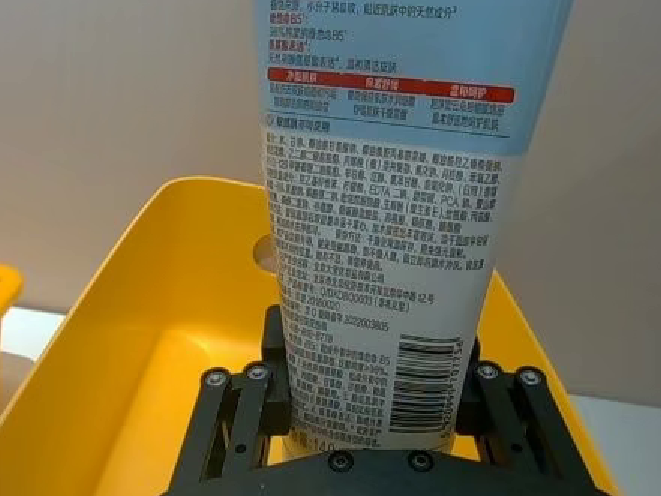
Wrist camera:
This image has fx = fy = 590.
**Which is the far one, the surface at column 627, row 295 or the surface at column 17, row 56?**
the surface at column 627, row 295

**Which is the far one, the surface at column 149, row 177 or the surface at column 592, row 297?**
the surface at column 592, row 297

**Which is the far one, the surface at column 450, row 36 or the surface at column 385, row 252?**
the surface at column 385, row 252

